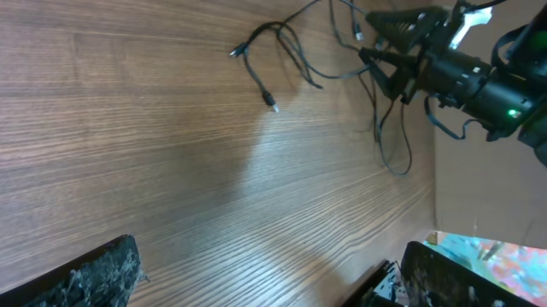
The lateral offset of the smaller plug seen at (267, 96) from the gripper fingertips is 0.9 centimetres to the left.
Ignoring sideways offset, the smaller plug seen at (267, 96) is ahead of the fingertips along the gripper's pointing direction by 29.3 centimetres.
